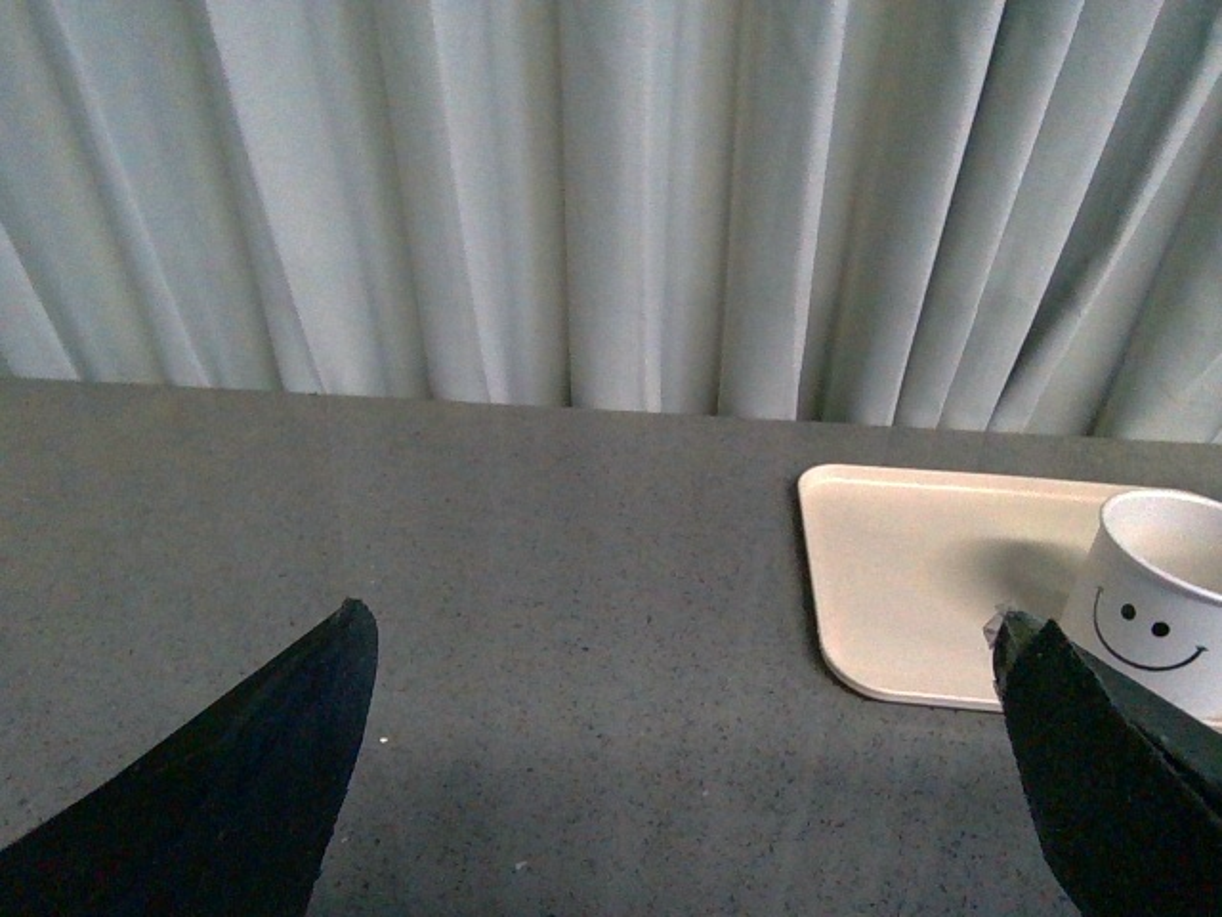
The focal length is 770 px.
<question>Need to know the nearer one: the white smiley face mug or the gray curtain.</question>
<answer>The white smiley face mug</answer>
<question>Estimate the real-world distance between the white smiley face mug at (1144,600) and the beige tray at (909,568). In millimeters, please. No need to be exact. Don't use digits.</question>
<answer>One hundred forty-four millimetres</answer>
